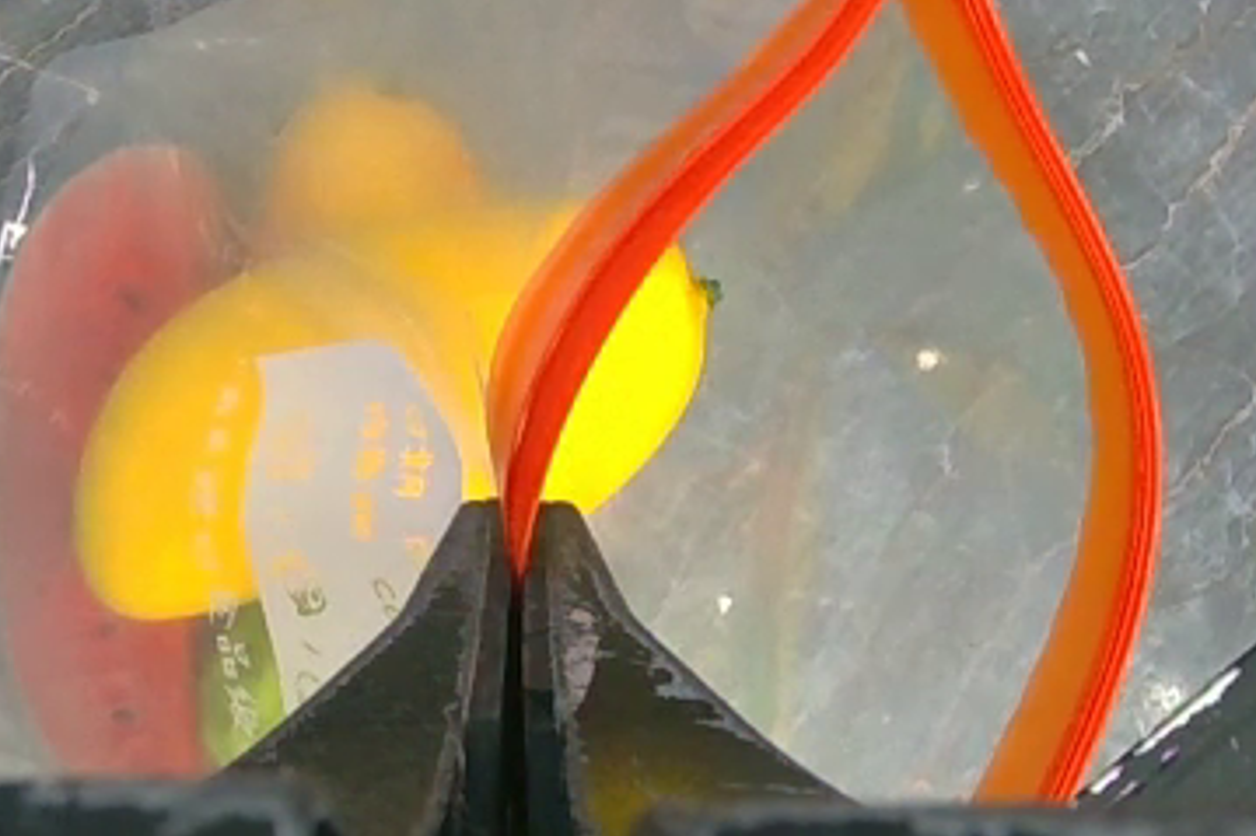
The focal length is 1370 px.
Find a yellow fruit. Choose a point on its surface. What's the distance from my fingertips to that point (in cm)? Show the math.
Where the fingertips would meet: at (517, 520), depth ≈ 14.9 cm
Yellow fruit: at (365, 155), depth ≈ 35.9 cm
Ahead = object depth − fingertip depth = 35.9 − 14.9 = 21.0 cm
Right of the fingertips ≈ -4.3 cm
Down from the fingertips ≈ -6.9 cm
Total distance = √(ahead² + right² + down²) = √(21.0² + (-4.3)² + (-6.9)²) = 22.5 cm
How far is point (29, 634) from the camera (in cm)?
33.5
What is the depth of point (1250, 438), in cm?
45.4
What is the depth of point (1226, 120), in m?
0.449
